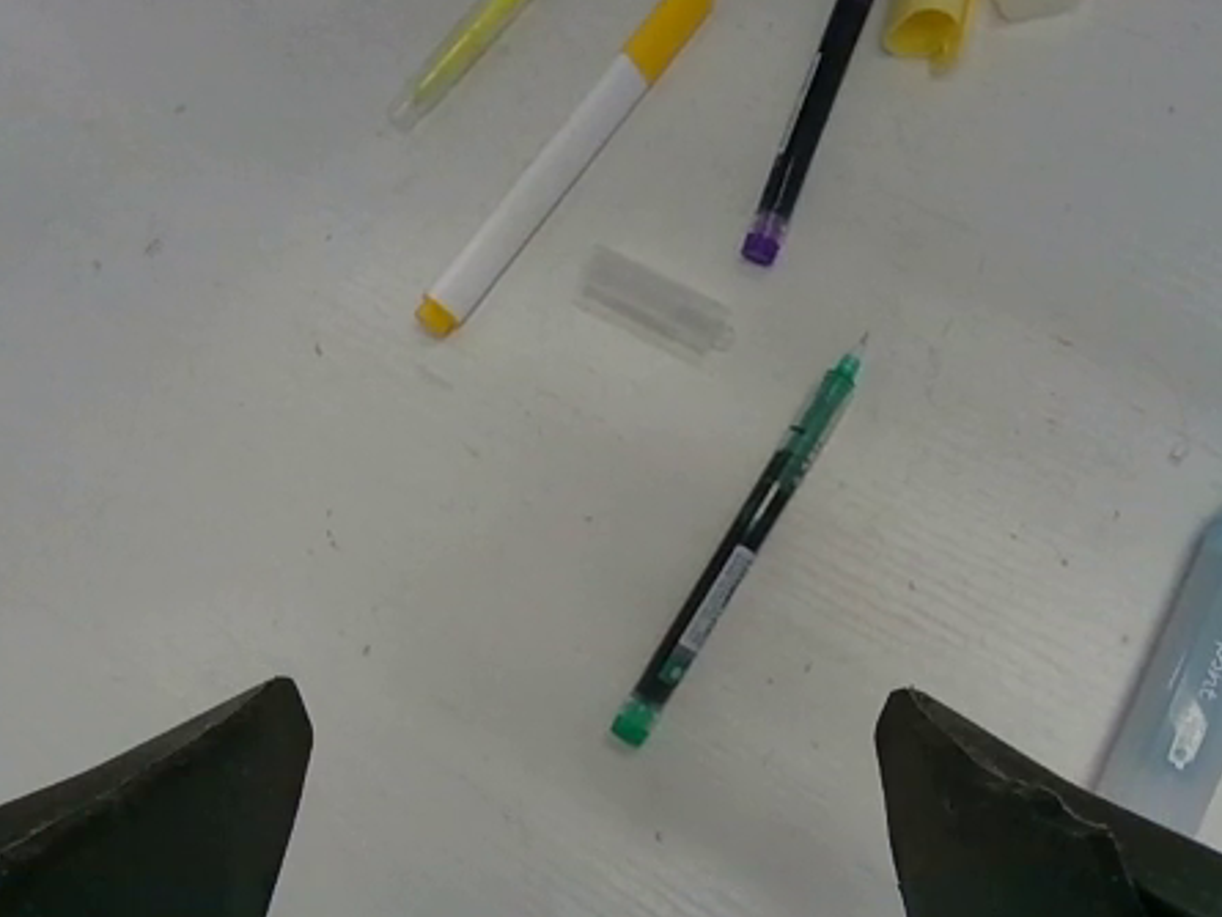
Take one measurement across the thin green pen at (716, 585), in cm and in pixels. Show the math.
Real size ≈ 12.3 cm
Opposite edges: (623, 742), (863, 342)
Size in pixels = √((863 - 623)² + (742 - 342)²) = 466 px
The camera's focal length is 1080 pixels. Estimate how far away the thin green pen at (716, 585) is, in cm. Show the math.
Distance from the camera = focal length · real size / size in pixels = 1080 · 12.3 / 466 = 28.5 cm
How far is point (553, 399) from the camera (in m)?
0.30
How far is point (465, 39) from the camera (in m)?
0.31
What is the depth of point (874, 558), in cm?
27.8
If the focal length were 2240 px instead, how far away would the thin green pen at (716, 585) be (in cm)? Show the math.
Distance from the camera = focal length · real size / size in pixels = 2240 · 12.3 / 466 = 59.1 cm
